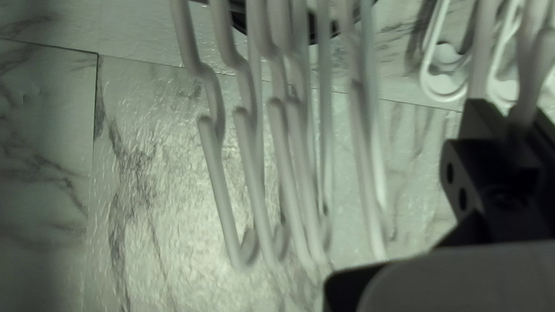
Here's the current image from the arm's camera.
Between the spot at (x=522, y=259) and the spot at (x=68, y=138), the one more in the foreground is the spot at (x=522, y=259).
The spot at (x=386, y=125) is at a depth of 39.6cm.
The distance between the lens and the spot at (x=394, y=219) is 41.0cm.
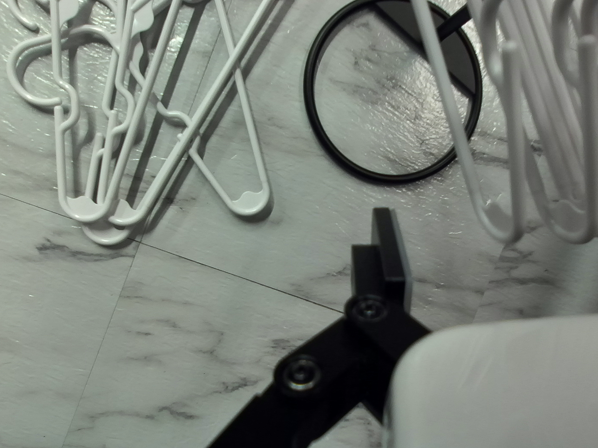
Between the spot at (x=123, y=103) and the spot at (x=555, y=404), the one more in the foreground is the spot at (x=555, y=404).
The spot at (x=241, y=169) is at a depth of 37.8cm.
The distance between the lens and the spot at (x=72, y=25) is 34.6cm.
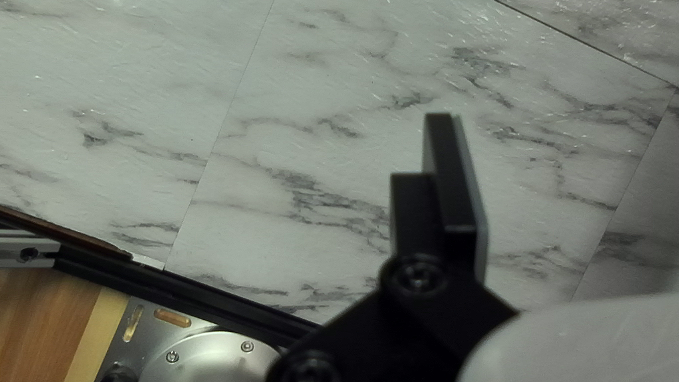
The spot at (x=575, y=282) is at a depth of 57.9cm.
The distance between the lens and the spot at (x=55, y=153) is 50.5cm.
